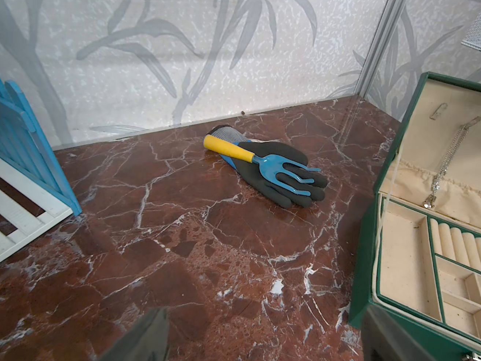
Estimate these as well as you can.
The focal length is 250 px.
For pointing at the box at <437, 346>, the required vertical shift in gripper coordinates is down.
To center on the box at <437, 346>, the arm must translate right.
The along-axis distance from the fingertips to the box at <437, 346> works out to 3 in.
